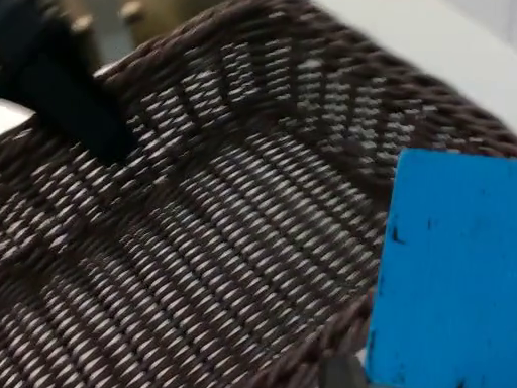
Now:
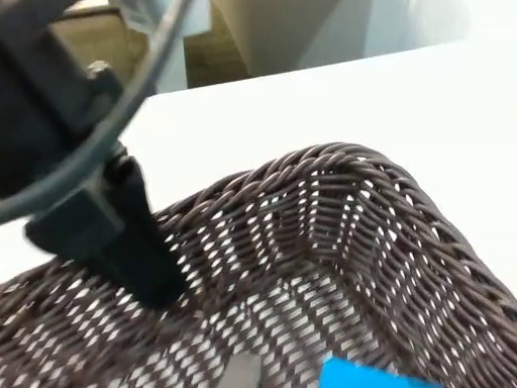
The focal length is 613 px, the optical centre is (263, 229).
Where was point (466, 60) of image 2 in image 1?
out of view
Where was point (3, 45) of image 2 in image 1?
out of view
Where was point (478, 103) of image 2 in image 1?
[404, 21]
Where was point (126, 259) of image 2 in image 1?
[62, 114]
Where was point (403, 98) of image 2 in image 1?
hidden
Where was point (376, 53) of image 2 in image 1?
hidden
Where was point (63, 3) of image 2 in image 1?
out of view
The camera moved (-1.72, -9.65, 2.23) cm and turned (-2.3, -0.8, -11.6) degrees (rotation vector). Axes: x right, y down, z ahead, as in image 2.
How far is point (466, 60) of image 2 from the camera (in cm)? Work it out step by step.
In image 1: out of view, so can't triangulate
Estimated depth ≈ 77.1 cm
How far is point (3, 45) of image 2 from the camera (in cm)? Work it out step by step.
In image 1: out of view, so can't triangulate
Estimated depth ≈ 20.2 cm
